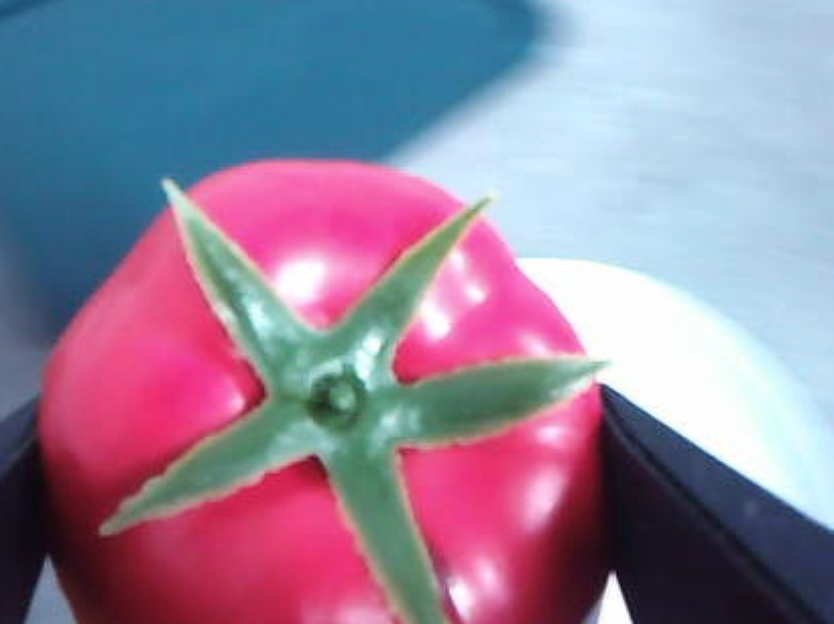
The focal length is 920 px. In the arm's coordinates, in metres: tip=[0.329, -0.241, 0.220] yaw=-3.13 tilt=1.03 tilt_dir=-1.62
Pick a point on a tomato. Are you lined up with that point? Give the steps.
Tomato: pixel (324, 521)
Where the gripper would land if lowered straight down: (336, 416)
Offset right in the image: about -0.002 m
Offset up in the image: about -0.018 m
Image right, in the arm's axes = (cos(yaw), sin(yaw)) = (cos(-3.13), sin(-3.13)) = (-1.000, -0.012)
Image up, in the arm's axes = (-sin(yaw), cos(yaw)) = (0.012, -1.000)
Move = offset right * image right + offset up * image up = -0.002 * (-1.000, -0.012) + (-0.018) * (0.012, -1.000) = (0.002, 0.018) m
Target = tip + move = (0.329, -0.241) + (0.002, 0.018) = (0.331, -0.223) m
Distance to move = sqrt(0.002^2 + 0.018^2) = 0.018 m
Lined up (within 0.02 m)? 0.018 < 0.02, so yes
